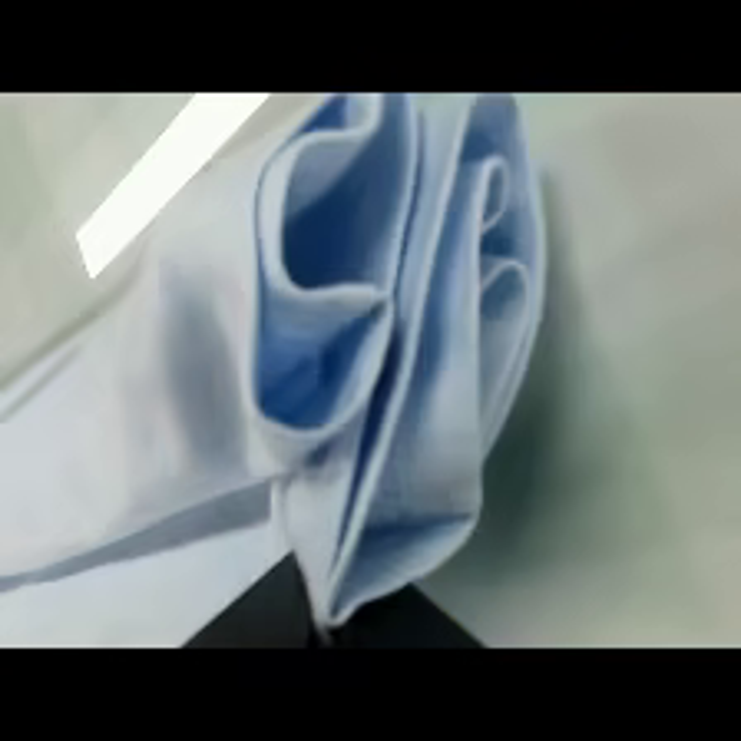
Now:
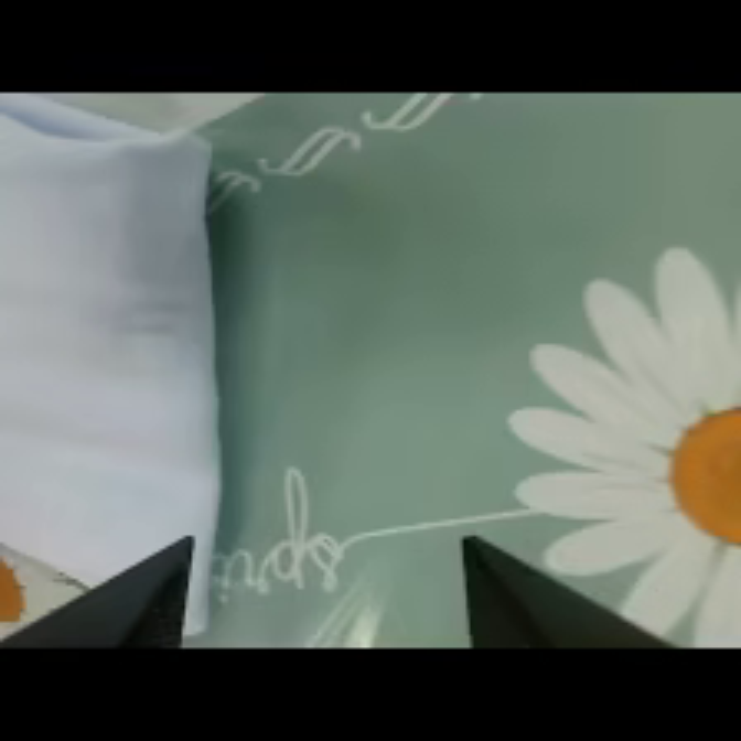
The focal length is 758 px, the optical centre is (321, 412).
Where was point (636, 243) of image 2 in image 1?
out of view
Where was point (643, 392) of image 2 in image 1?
out of view
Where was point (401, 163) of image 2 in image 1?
out of view
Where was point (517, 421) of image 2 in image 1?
out of view
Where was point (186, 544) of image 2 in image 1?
on the gripper
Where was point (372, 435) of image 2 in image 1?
out of view
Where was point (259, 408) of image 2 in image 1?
out of view
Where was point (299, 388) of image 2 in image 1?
out of view
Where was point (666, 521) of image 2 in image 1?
out of view
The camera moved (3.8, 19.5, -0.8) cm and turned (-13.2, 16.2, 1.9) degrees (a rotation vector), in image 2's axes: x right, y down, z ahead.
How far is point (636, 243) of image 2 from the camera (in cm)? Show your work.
Match in image 1: out of view, so can't triangulate
Depth by eye ≈ 18.4 cm
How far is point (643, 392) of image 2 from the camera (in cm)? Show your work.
Match in image 1: out of view, so can't triangulate
Depth by eye ≈ 19.1 cm
